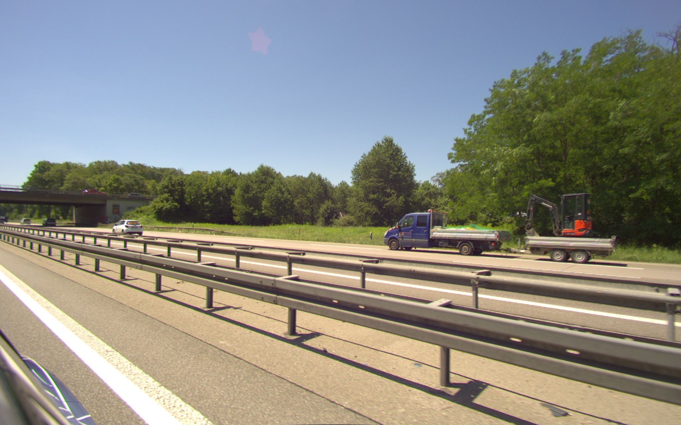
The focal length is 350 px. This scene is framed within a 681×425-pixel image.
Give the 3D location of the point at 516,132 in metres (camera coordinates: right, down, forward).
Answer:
(14.18, -6.01, 27.70)

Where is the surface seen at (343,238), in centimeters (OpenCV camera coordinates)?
(87, 266, 3550)

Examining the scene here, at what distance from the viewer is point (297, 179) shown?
261 feet

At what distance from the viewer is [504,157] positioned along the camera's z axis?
2494 centimetres

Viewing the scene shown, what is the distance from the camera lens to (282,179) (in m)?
77.8

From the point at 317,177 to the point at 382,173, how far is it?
2540cm

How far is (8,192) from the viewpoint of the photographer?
64.9 metres

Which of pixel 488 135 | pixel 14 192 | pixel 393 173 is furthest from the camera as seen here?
pixel 14 192

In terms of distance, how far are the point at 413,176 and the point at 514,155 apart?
101ft

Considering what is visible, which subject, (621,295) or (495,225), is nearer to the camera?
(621,295)

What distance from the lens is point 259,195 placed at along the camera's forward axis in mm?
73972

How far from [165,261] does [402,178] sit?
45.8m

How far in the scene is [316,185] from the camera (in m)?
78.2

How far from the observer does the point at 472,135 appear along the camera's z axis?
3317cm

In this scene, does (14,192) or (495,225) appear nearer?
(495,225)

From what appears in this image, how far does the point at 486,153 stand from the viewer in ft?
82.9

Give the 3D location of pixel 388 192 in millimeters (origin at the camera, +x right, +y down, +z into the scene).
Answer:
(8171, -2751, 53865)

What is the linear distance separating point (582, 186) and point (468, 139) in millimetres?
10498

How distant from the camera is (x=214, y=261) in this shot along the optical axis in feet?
41.1

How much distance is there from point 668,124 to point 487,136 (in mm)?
11153

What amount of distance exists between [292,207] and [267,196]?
7179 millimetres

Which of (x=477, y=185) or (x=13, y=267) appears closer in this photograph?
(x=13, y=267)

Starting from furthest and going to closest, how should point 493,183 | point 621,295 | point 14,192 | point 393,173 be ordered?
point 14,192
point 393,173
point 493,183
point 621,295
